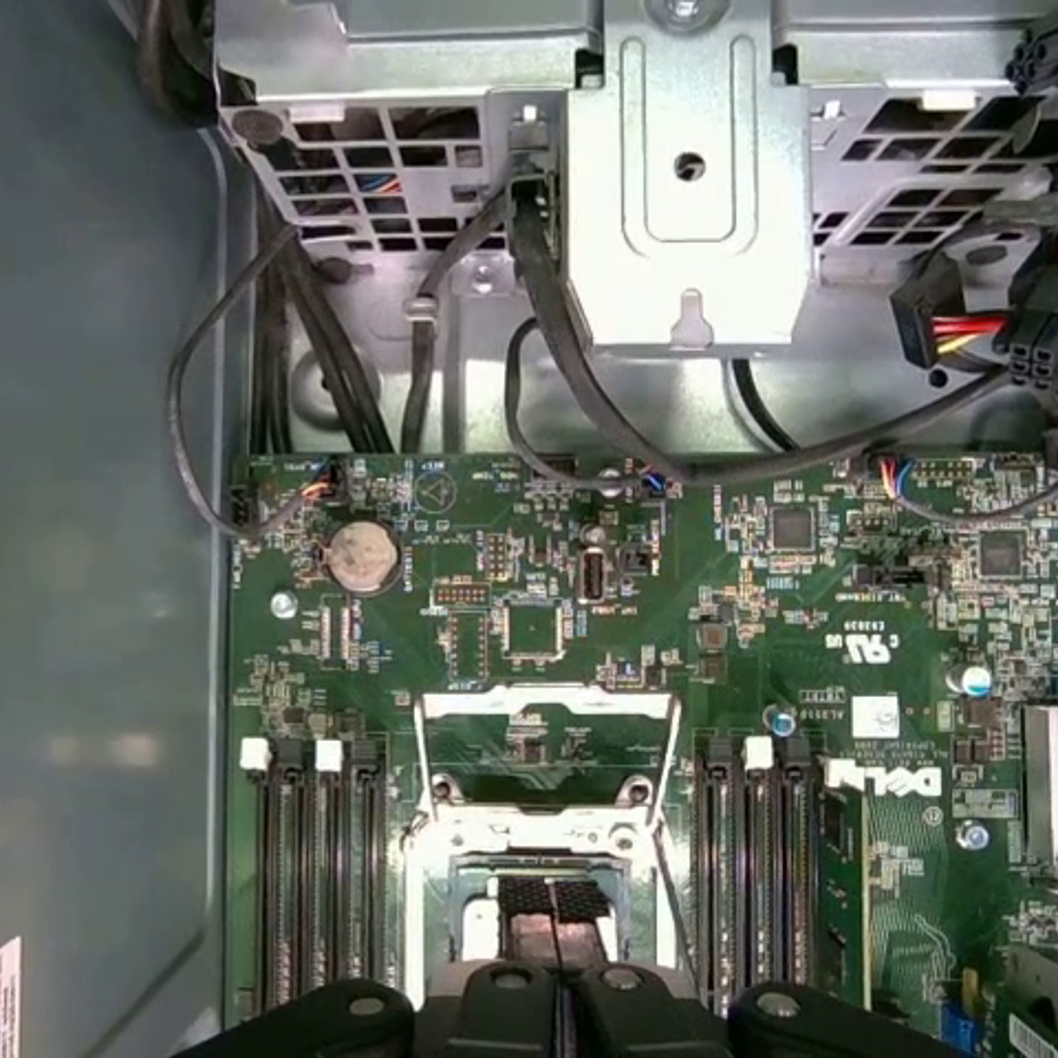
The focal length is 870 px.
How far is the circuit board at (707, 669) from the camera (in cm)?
24.3
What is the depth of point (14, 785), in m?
0.151
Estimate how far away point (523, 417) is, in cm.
26.8
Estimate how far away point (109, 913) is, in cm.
18.6
